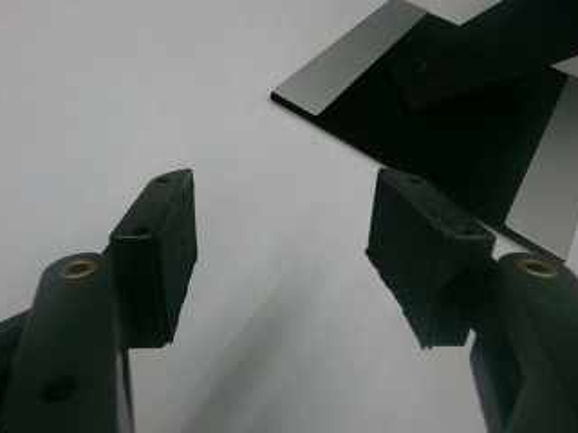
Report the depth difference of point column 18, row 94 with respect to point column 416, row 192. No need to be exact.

about 4 inches

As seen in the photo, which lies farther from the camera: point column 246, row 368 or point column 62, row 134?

point column 62, row 134

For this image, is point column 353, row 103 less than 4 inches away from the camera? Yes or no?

no

